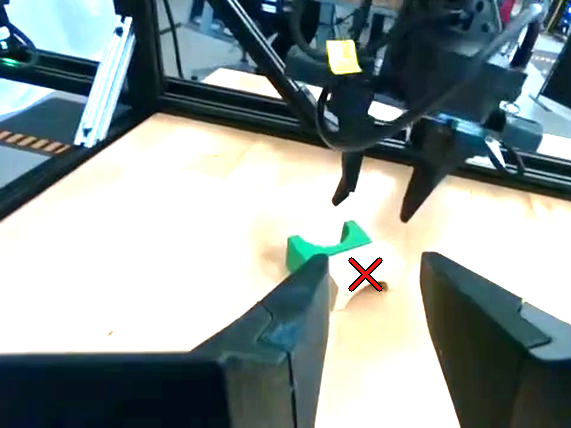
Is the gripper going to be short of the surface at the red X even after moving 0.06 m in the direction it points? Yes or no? Yes.
